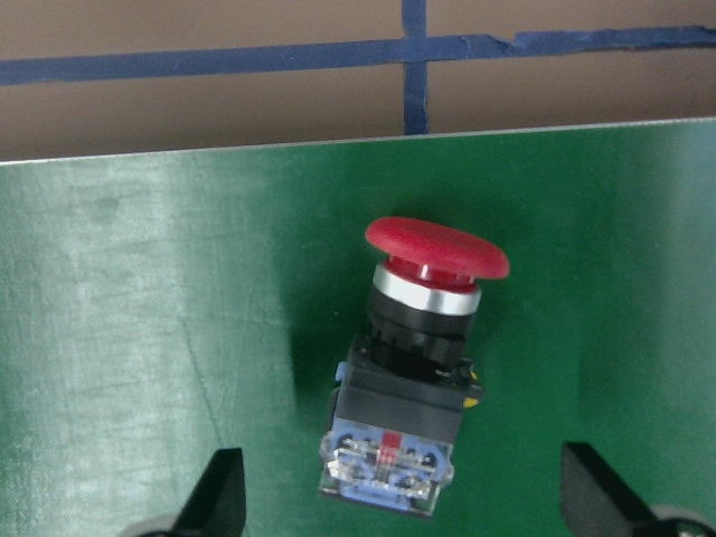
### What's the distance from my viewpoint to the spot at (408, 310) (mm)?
146

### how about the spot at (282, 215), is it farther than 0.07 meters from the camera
yes

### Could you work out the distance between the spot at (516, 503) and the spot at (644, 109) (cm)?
17.0

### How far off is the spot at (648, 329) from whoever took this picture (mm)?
165

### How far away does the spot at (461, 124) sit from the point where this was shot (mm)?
224

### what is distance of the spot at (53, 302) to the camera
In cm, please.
16.4

